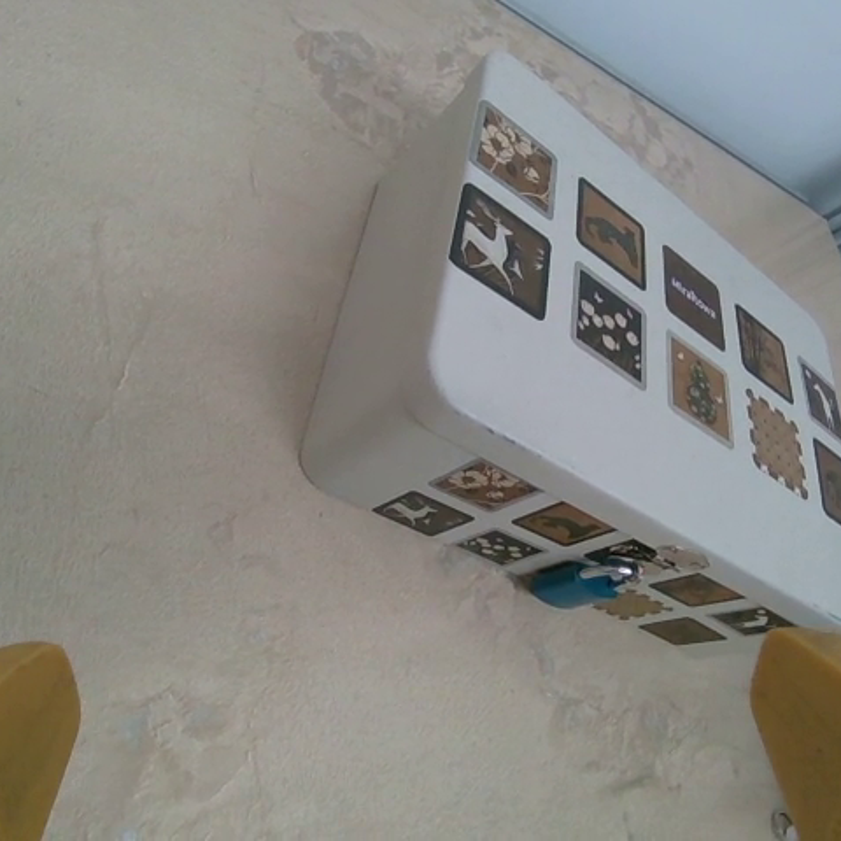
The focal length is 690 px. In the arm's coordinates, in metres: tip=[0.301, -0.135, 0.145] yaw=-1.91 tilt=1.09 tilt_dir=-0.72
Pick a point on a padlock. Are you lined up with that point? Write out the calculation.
Padlock: at (575, 584)
Where the gripper would land, going straight down: (133, 730)
Gap right in the picture: about 0.148 m
Gap up in the picture: about 0.058 m
Picture right, in the arm's axes = (cos(yaw), sin(yaw)) = (cos(-1.91), sin(-1.91)) = (-0.333, -0.943)
Picture up, in the arm's axes = (-sin(yaw), cos(yaw)) = (0.943, -0.333)
Move = gap right * picture right + gap up * picture up = 0.148 * (-0.333, -0.943) + 0.058 * (0.943, -0.333) = (0.005, -0.159) m
Goal = tip + move = (0.301, -0.135) + (0.005, -0.159) = (0.306, -0.294) m
Length of the move = sqrt(0.005^2 + (-0.159)^2) = 0.159 m
Lined up (within 0.02 m)? 0.159 >= 0.02, so no
